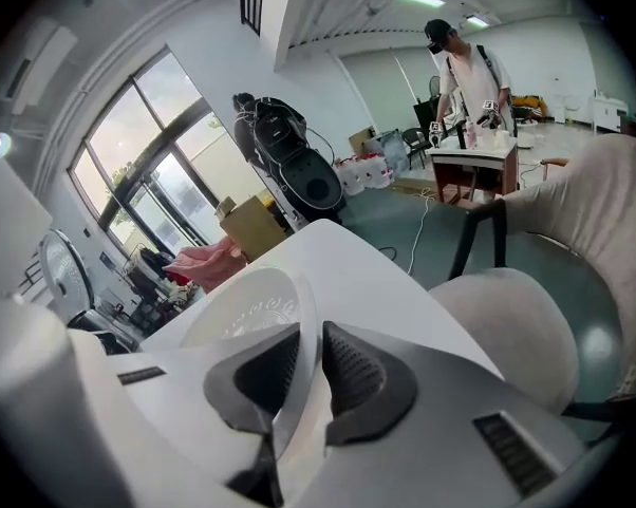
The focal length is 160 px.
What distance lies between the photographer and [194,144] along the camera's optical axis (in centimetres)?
197.1

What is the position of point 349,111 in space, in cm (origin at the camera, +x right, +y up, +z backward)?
(55.3, 246.9, -216.7)

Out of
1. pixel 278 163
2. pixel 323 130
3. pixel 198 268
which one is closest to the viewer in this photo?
pixel 278 163

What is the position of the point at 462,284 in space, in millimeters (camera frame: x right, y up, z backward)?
(372, -83, -329)

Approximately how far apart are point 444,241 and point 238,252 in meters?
1.905

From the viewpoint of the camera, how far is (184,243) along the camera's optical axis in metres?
2.664

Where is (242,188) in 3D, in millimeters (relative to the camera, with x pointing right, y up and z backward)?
(-1355, 1168, -2569)

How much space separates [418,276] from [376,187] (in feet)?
5.316

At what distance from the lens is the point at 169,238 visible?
251.7 centimetres

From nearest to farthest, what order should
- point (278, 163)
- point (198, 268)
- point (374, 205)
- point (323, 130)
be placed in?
point (278, 163)
point (198, 268)
point (374, 205)
point (323, 130)

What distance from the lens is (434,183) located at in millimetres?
1623

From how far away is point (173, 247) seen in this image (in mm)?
2629

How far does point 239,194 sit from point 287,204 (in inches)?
36.37

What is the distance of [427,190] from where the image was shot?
1.524m

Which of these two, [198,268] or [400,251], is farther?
[198,268]

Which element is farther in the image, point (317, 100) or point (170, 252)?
point (170, 252)

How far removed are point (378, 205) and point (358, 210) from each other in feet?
0.793

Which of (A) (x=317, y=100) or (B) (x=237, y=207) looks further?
(A) (x=317, y=100)

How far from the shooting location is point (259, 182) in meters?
2.605

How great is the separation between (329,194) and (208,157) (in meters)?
2.553

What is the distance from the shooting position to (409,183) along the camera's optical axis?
188.0 centimetres

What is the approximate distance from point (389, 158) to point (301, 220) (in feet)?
5.858

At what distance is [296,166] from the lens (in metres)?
0.996
